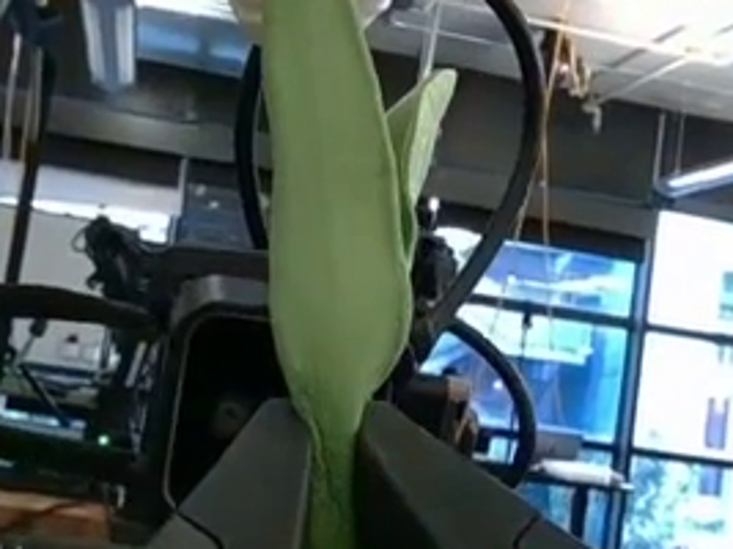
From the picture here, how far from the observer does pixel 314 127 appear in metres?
0.105

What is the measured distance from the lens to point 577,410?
4.948 meters

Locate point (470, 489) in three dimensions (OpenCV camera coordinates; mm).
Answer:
(9, 19, 81)

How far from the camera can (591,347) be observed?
4999mm

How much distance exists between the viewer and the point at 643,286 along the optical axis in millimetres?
5071

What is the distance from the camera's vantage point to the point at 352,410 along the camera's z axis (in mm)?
100

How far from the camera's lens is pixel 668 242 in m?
5.111

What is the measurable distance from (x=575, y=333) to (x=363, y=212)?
501.8cm

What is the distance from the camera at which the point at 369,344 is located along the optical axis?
0.102 metres

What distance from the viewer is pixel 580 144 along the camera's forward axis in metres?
5.070

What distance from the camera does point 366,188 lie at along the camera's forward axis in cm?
10.5

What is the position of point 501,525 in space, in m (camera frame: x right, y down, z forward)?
(0.011, 0.021, 0.074)

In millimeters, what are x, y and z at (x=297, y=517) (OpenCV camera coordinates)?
(-6, 21, 75)
